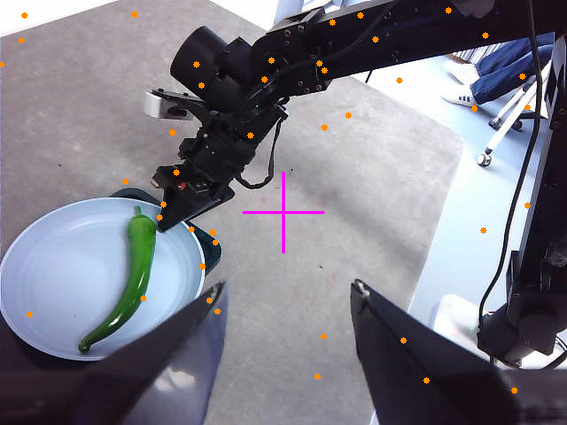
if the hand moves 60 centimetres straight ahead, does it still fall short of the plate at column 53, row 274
No.
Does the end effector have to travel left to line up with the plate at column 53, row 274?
Yes.
